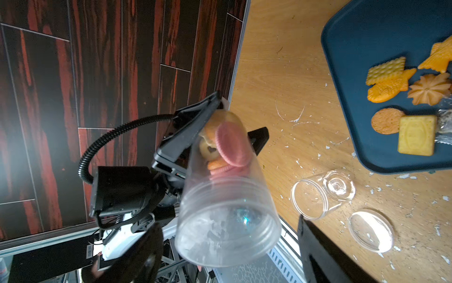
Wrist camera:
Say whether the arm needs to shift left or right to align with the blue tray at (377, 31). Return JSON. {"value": "right"}
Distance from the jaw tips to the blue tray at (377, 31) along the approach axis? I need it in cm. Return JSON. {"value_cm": 27.2}
